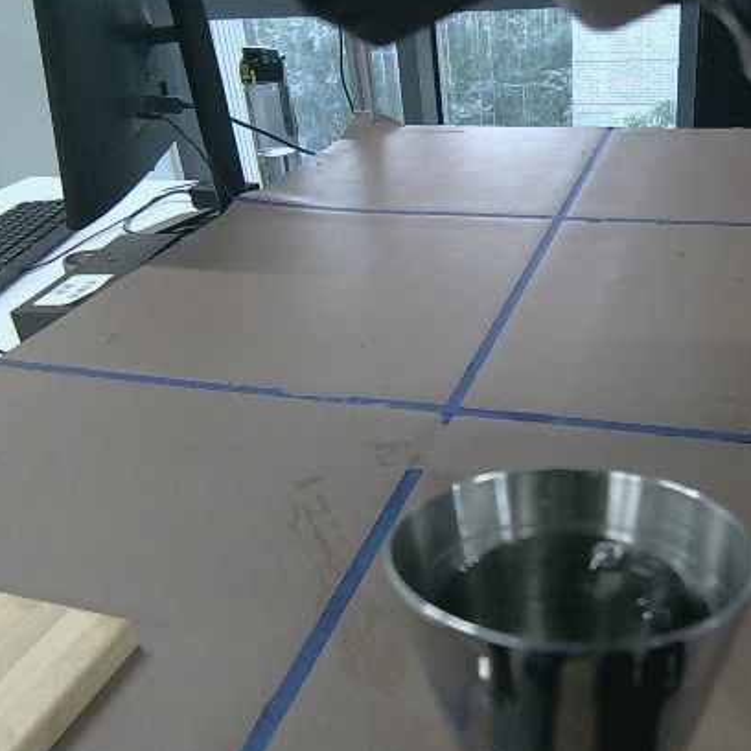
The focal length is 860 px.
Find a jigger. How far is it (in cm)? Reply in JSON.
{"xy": [577, 600], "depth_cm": 18.5}
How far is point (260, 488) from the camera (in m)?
0.536
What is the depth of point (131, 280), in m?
0.850
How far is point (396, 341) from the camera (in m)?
0.703
